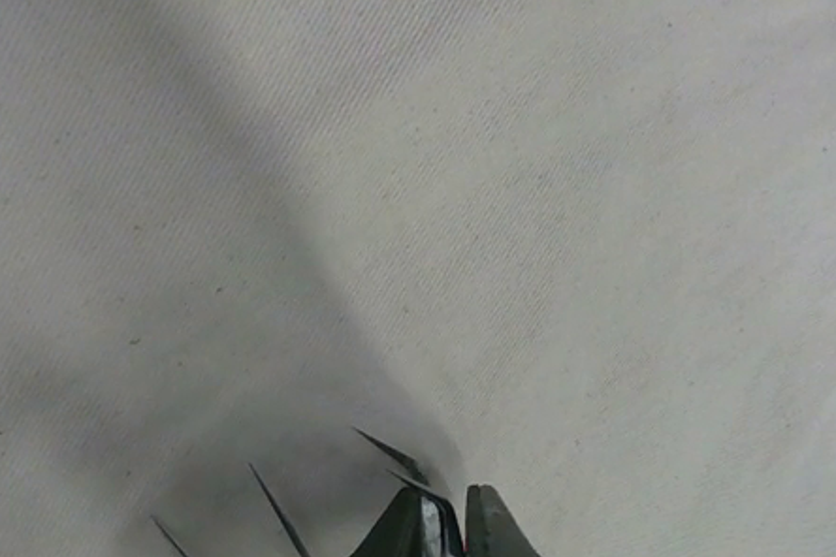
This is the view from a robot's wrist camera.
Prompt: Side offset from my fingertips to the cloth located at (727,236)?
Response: 2.2 inches to the right

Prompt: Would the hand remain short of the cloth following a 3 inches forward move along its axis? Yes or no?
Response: no

